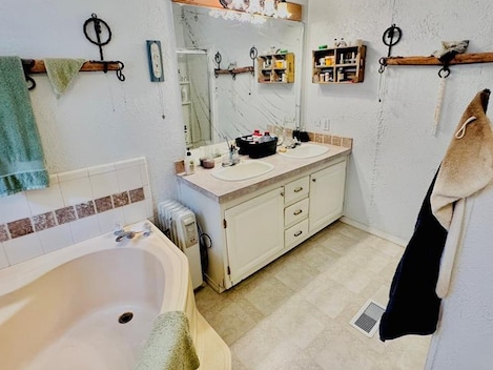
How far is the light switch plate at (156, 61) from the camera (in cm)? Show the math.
Opposite edges: (153, 40), (157, 82)
Physical size ≈ 28.3 cm
Size in pixels = √((157 - 153)² + (82 - 40)²) = 42 px
Focal length ≈ 270 px
Depth = focal length × physical size / size in pixels = 270 × 28.3 / 42 = 181.9 cm
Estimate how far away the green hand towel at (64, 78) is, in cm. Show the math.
Opposite edges: (43, 61), (85, 61)
Physical size ≈ 22.7 cm
Size in pixels = 85 - 43 = 42 px
Depth = focal length × physical size / size in pixels = 270 × 22.7 / 42 = 145.9 cm
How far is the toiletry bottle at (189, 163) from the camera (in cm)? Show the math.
Opposite edges: (188, 149), (191, 174)
Physical size ≈ 19.4 cm
Size in pixels = √((191 - 188)² + (174 - 149)²) = 25 px
Depth = focal length × physical size / size in pixels = 270 × 19.4 / 25 = 209.5 cm
